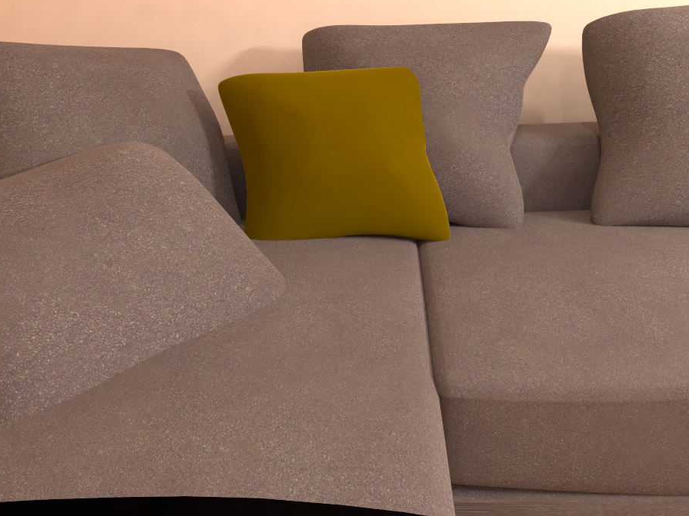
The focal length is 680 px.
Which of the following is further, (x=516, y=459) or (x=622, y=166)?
(x=622, y=166)

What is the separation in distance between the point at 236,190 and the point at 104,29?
84 centimetres

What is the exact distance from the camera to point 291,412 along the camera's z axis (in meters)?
1.05

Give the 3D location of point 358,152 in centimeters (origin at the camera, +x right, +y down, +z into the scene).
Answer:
(4, -27, 175)

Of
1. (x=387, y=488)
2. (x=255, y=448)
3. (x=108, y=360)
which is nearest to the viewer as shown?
(x=387, y=488)

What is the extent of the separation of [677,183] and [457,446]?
3.29 ft

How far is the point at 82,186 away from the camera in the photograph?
1322 mm

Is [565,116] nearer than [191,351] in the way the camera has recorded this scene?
No

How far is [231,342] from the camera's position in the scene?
125 centimetres

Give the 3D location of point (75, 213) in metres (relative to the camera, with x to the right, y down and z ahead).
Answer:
(-0.50, -0.08, 1.26)

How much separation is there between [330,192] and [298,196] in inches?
3.3

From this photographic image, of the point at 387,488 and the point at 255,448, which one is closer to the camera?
the point at 387,488

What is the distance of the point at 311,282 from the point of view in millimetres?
1503

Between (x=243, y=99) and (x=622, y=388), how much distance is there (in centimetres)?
121

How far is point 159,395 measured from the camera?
1.09 m

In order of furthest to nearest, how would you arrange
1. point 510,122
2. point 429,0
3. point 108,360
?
1. point 429,0
2. point 510,122
3. point 108,360

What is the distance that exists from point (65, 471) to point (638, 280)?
3.74 ft

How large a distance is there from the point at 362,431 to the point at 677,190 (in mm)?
1194

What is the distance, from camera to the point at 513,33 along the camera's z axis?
197cm

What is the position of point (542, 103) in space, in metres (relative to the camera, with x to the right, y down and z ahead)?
(0.70, -0.55, 2.39)

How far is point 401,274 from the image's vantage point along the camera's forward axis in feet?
5.21

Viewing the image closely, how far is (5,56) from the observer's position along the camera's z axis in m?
1.67

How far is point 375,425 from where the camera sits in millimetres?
1029
